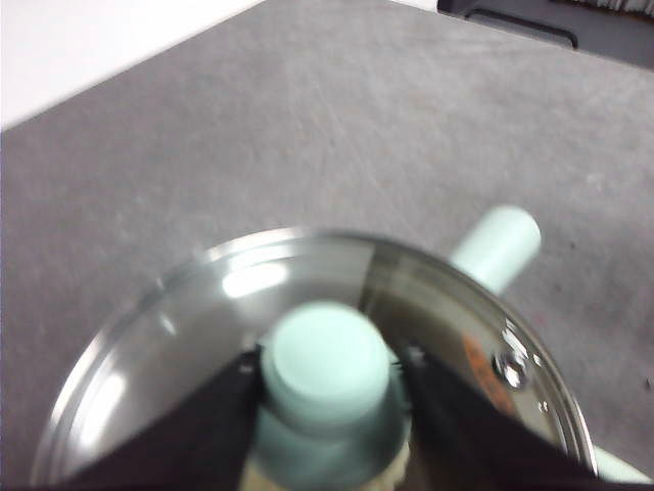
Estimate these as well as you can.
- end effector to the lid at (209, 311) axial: 5.2 centimetres.
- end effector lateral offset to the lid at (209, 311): 4.8 centimetres left.
